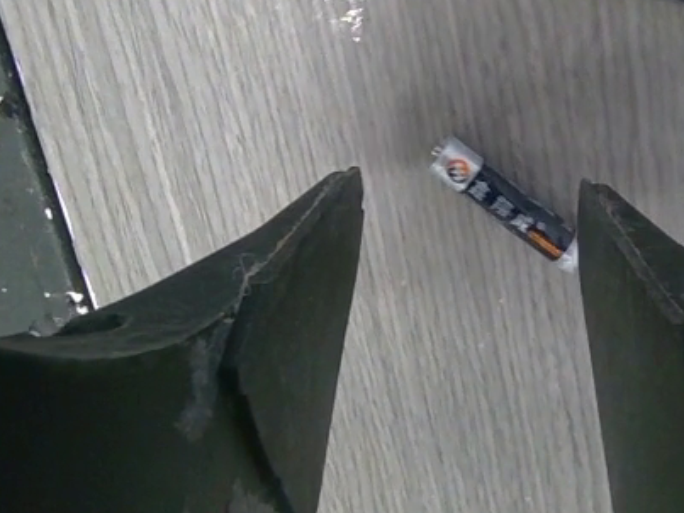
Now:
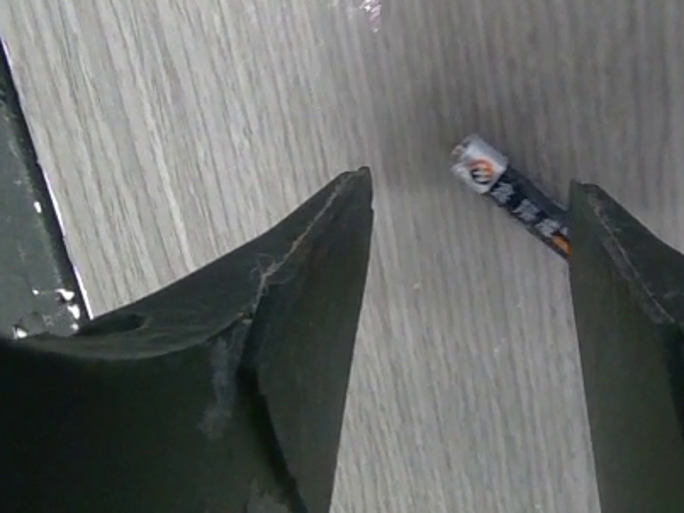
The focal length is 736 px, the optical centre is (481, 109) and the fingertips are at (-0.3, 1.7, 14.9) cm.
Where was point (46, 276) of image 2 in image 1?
[57, 279]
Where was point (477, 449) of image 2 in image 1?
[467, 442]
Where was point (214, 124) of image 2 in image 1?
[210, 132]
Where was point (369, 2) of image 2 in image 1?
[350, 14]
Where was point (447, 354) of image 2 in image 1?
[435, 349]
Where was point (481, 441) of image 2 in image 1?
[471, 434]
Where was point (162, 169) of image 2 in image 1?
[162, 175]
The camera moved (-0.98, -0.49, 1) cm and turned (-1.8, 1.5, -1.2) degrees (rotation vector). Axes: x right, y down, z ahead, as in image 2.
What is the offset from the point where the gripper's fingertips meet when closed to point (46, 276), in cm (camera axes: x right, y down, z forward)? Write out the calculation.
In image 1: (57, 279)
Lens distortion: small
Without the rotation = (57, 279) rotated by (1.8, -1.5, 1.2) degrees = (31, 248)
Shift in y = 248 - 276 = -28 px
Pixels from centre = 248 - 109 = 139 px
Depth = (focal length * move down - pixels from centre * move ahead) / shift = (736 * (-0.49) - 139 * 1) / (-28) = (-360.64 - 139) / (-28) = -499.64 / (-28) = 17.8 cm
Right of the camera = (x - centre x) * depth / focal length = (46 - 481) * 17.8 / 736 = -10.5 cm
Down from the camera = (y - centre y) * depth / focal length = (276 - 109) * 17.8 / 736 = 4.0 cm
Offset = (right, down, depth) - fingertips = (-10.5, 4.0, 17.8) - (-0.3, 1.7, 14.9) = (-10.2, 2.3, 2.9) cm
Between the fingers? no
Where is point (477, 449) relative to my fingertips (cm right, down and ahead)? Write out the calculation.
In image 1: (467, 442)
Lens distortion: small
Without the rotation = (467, 442) rotated by (1.8, -1.5, 1.2) degrees = (441, 414)
Shift in x = 441 - 477 = -36 px
Pixels from centre = 441 - 481 = -40 px
Depth = (focal length * move right - pixels from centre * move ahead) / shift = (736 * (-0.98) - (-40) * 1) / (-36) = (-721.28 - (-40)) / (-36) = -681.28 / (-36) = 18.9 cm
Right of the camera = (x - centre x) * depth / focal length = (477 - 481) * 18.9 / 736 = -0.1 cm
Down from the camera = (y - centre y) * depth / focal length = (449 - 109) * 18.9 / 736 = 8.7 cm
Offset = (right, down, depth) - fingertips = (-0.1, 8.7, 18.9) - (-0.3, 1.7, 14.9) = (0.2, 7.0, 4.0) cm
Between the fingers? no
